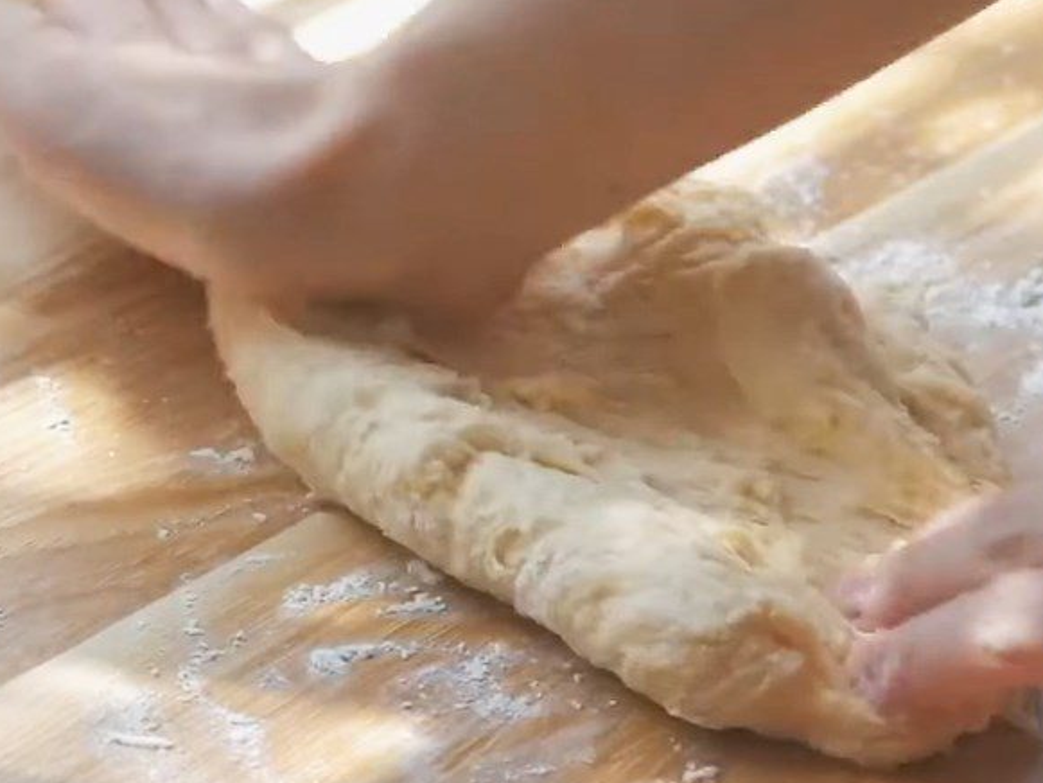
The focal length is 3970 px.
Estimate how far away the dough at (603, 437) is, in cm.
81.5
